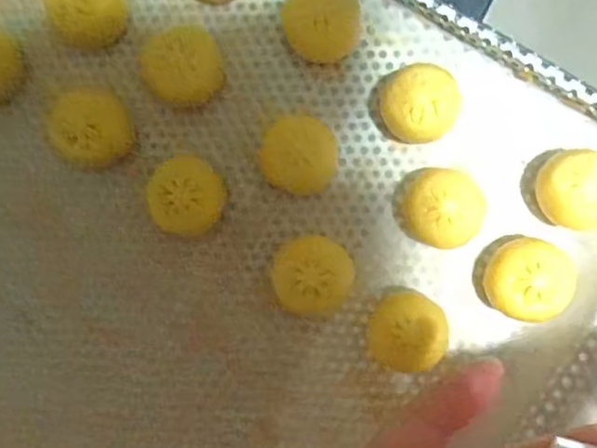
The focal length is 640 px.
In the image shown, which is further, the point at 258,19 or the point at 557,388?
the point at 258,19

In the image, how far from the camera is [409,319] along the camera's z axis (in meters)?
0.22

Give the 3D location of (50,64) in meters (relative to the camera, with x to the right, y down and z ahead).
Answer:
(-0.097, -0.062, 0.248)

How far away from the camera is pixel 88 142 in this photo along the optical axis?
0.23 metres

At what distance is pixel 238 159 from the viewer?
0.24 meters

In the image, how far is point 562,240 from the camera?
230 millimetres

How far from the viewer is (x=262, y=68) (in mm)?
242

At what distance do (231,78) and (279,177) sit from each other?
4.7 cm

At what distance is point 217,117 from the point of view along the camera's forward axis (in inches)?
9.55

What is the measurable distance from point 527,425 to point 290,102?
0.14 m

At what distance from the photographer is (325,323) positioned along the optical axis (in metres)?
0.24

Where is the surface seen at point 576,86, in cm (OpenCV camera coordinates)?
(9.6, -4.7, 22.0)

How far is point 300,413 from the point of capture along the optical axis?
239 millimetres

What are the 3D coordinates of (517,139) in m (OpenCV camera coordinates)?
(0.080, -0.031, 0.233)

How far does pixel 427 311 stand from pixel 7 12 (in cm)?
19.9

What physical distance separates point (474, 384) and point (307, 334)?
0.08m

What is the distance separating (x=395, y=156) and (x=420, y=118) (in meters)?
0.03

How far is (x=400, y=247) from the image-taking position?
23.8cm

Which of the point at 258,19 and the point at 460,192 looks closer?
the point at 460,192

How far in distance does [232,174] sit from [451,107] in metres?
0.09

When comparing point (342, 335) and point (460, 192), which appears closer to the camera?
point (460, 192)
